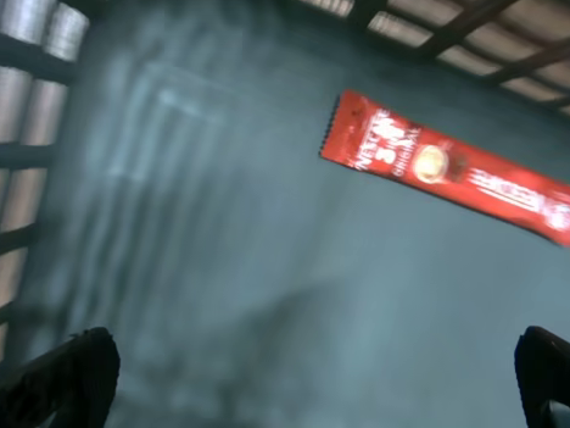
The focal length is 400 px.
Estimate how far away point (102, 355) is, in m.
0.090
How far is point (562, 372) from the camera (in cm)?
7.8
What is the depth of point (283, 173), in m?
0.194
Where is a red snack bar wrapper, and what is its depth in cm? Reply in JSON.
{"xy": [378, 143], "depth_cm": 19.5}
